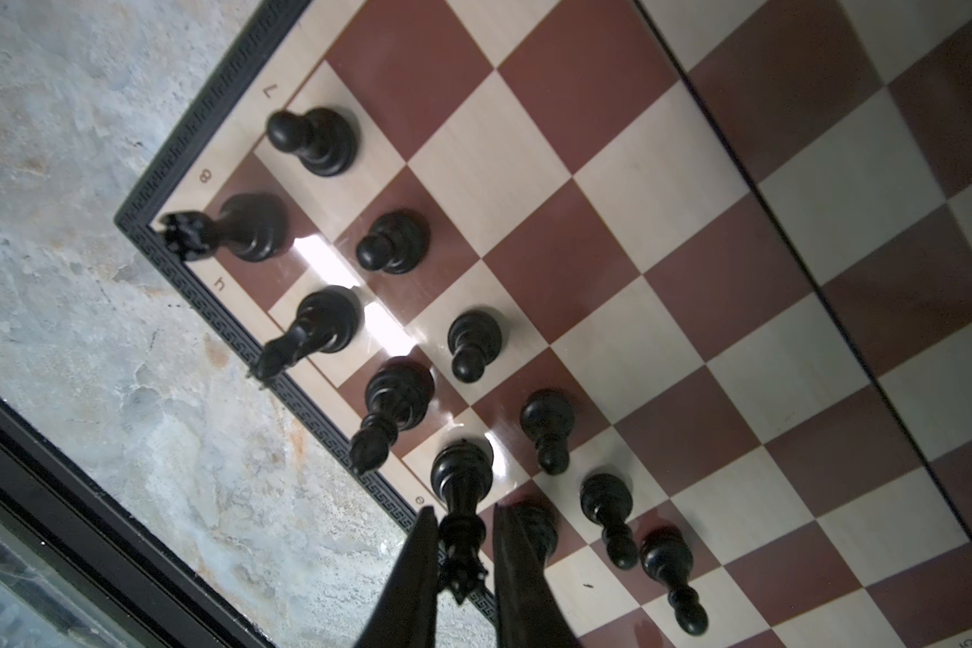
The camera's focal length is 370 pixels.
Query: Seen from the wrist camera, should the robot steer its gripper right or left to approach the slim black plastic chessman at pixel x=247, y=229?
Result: left
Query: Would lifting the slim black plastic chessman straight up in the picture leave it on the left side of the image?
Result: yes
